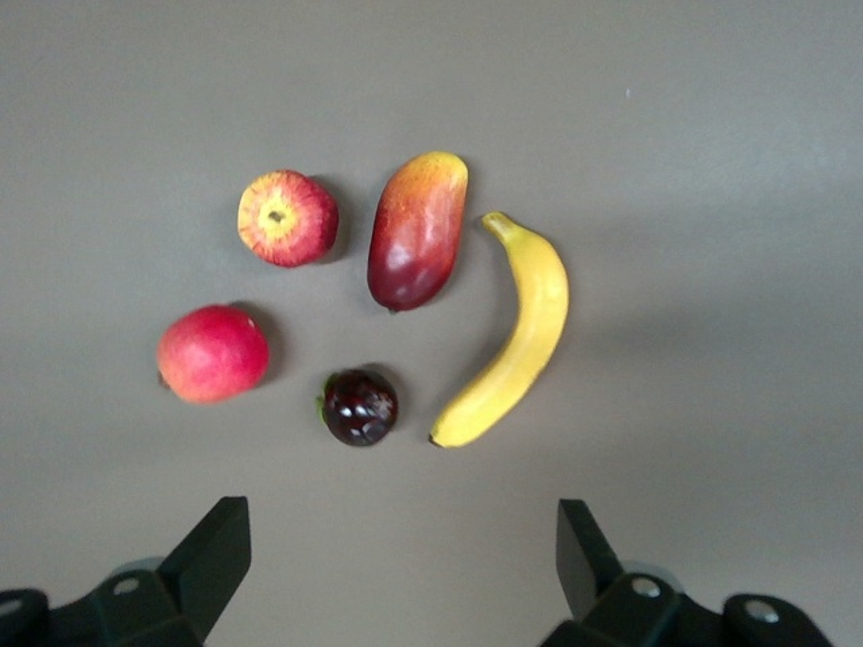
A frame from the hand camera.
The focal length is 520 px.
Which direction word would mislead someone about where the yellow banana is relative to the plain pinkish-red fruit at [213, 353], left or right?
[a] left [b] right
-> [a]
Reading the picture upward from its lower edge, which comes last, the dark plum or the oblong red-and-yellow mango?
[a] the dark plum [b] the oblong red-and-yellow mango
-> [b]
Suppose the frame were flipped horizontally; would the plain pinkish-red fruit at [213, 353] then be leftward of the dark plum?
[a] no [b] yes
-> [a]
